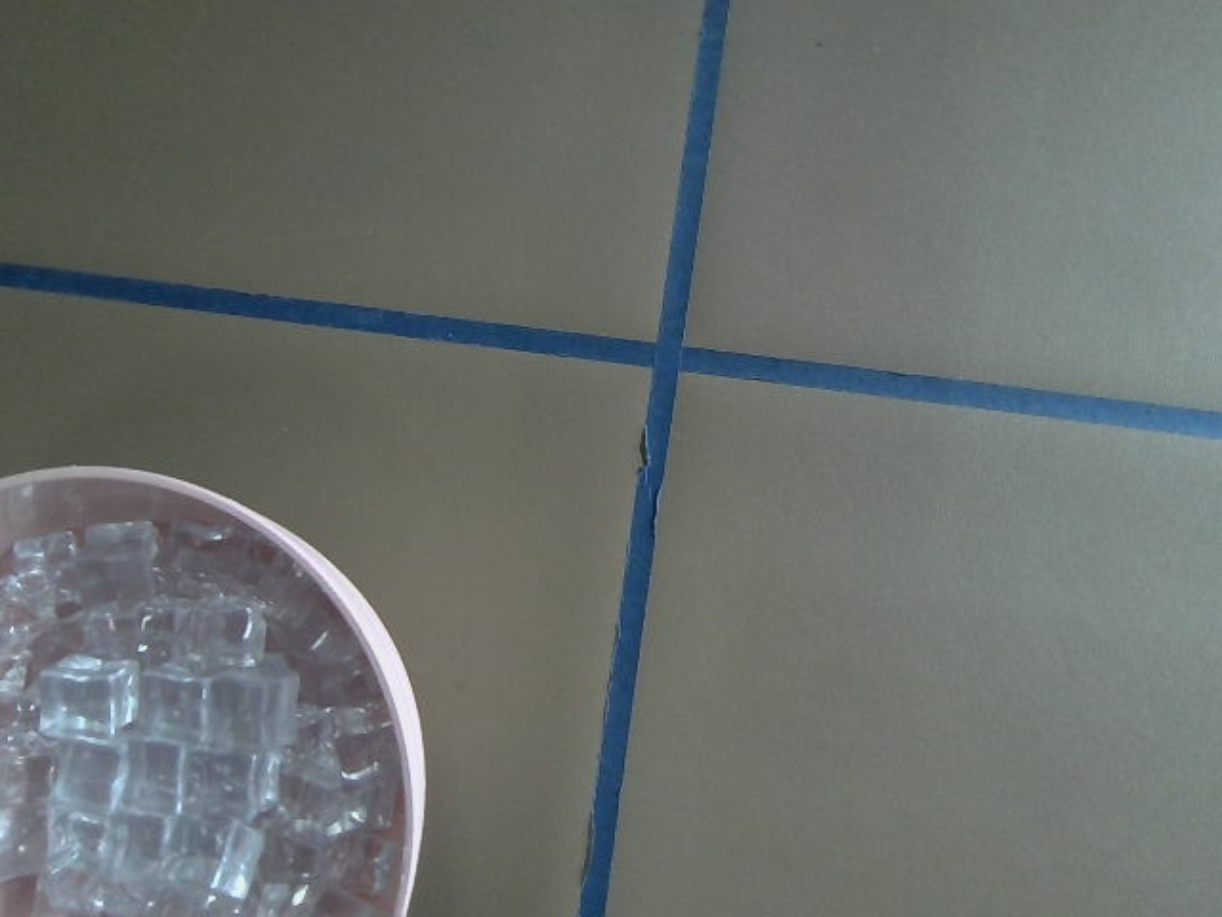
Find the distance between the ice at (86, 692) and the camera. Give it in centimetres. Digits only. 29.6
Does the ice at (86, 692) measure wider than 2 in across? no
